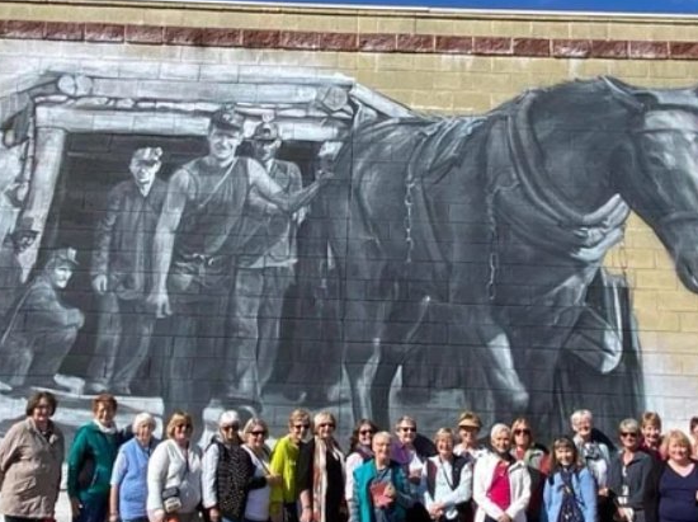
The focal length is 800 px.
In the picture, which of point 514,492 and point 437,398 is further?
point 437,398

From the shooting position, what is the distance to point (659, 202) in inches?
308

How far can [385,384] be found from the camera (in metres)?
7.43

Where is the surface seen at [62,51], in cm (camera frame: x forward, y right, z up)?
(836, -296, 217)

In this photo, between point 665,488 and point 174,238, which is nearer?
point 665,488

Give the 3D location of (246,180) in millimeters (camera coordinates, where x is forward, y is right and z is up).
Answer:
(7919, -1002, 787)

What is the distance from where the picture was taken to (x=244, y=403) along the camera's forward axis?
24.3 feet

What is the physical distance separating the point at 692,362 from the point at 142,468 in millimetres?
5011

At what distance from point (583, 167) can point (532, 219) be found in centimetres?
76

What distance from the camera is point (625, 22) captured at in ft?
27.3

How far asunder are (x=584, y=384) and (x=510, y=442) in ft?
4.12

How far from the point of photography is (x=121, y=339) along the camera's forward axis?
757cm

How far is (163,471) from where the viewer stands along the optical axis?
646 cm

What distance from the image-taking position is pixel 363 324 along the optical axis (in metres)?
7.57

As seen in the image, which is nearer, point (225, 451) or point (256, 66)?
point (225, 451)

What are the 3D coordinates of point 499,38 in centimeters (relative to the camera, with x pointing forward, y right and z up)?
(835, 158, 233)

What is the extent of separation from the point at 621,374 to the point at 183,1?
5.78 m

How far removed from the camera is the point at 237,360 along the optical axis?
7501 millimetres

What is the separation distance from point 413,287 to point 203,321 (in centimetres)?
200

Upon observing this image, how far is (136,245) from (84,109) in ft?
5.17

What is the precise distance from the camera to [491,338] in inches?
297
